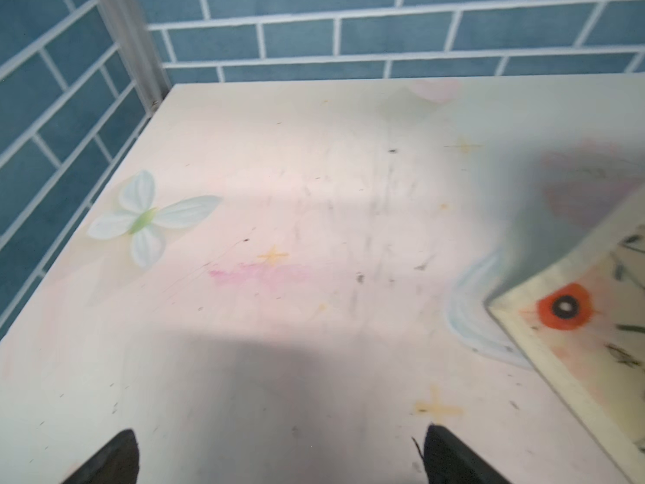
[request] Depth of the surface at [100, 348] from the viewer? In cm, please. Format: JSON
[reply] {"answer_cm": 16.9}
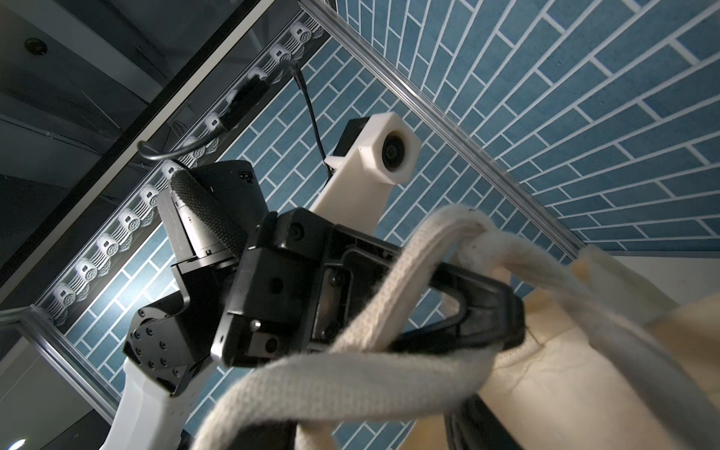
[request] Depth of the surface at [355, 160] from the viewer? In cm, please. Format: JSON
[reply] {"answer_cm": 14.6}
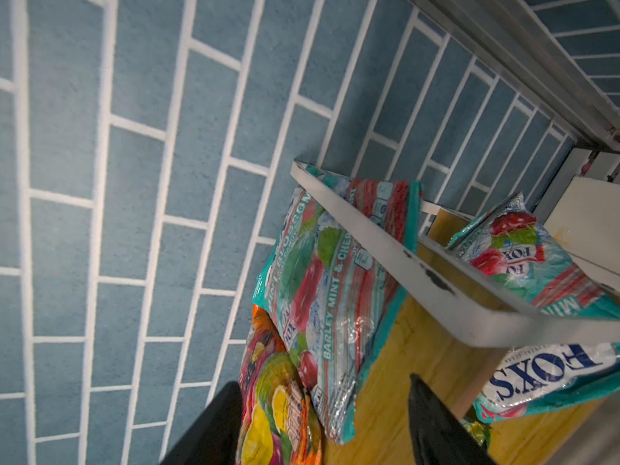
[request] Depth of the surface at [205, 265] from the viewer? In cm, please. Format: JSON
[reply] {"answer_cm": 26.1}
